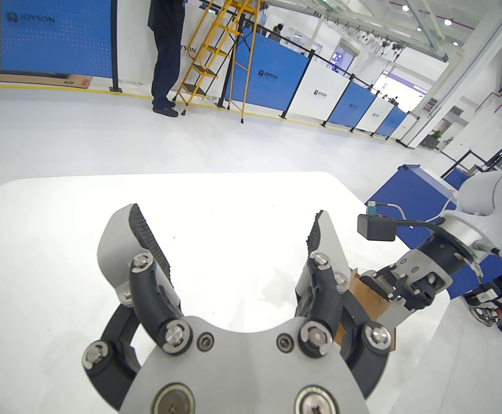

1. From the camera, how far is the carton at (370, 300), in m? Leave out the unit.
0.29
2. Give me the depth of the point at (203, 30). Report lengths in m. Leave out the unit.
2.12
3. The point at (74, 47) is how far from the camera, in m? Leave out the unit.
1.72
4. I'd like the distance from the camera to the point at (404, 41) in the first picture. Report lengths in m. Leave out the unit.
4.59
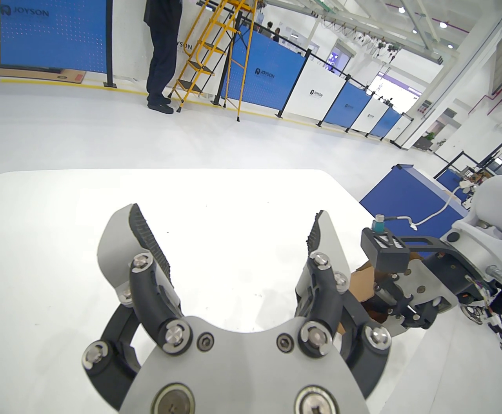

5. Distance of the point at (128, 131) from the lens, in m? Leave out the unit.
1.65
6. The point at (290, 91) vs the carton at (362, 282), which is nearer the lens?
carton at (362, 282)
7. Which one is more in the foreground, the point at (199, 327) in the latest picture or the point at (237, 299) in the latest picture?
point at (199, 327) in the latest picture
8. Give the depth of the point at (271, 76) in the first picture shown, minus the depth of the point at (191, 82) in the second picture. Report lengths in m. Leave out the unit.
0.60
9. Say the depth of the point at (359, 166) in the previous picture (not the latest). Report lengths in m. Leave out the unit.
3.18
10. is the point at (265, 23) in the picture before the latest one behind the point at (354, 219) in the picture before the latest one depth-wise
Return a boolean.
true
